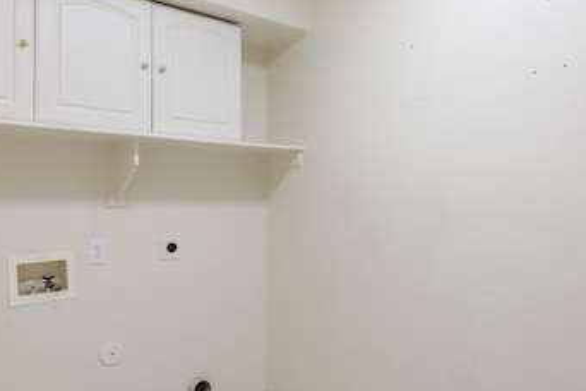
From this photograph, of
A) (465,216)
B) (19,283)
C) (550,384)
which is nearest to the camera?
(550,384)

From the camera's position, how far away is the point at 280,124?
302 cm

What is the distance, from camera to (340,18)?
8.54 feet

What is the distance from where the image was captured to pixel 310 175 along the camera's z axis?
276 cm

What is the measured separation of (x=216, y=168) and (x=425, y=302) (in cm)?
144

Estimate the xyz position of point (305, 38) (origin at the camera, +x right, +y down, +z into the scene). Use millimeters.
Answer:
(88, -878, 2856)

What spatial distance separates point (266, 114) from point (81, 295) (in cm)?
143

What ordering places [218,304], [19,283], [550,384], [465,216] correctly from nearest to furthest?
[550,384]
[465,216]
[19,283]
[218,304]

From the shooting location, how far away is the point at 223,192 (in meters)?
2.96

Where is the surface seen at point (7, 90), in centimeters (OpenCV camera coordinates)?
(-108, -40, 215)

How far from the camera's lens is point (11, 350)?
7.68 ft

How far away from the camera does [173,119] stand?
2.53 metres

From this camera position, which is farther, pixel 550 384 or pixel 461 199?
pixel 461 199

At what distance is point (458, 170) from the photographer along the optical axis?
1.95 m

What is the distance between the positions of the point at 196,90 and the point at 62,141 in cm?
64

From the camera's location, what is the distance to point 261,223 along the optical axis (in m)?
3.09

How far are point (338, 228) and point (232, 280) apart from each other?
0.78 metres

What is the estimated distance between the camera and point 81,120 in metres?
2.30

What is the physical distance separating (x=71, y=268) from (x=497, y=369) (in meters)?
1.95

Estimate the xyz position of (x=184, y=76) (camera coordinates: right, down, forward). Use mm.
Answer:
(-513, -580, 2585)

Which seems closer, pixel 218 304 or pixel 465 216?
pixel 465 216

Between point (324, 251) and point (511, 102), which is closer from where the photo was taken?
point (511, 102)

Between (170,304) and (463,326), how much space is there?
156 cm
